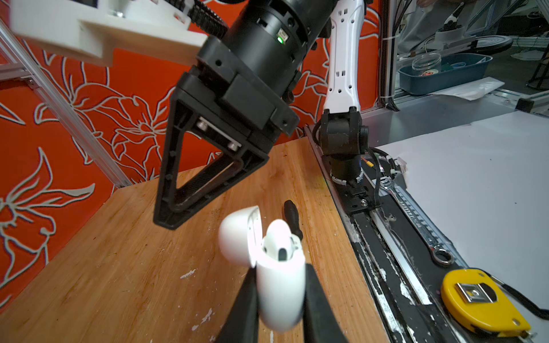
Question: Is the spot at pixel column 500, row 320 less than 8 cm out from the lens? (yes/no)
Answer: No

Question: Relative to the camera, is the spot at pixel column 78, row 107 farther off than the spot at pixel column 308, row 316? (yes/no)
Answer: Yes

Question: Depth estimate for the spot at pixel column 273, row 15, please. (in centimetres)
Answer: 12.5 cm

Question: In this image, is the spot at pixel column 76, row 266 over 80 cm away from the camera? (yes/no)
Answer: No

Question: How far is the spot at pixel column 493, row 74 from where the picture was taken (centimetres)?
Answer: 64.6 cm

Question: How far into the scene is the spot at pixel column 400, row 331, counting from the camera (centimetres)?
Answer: 22.1 cm

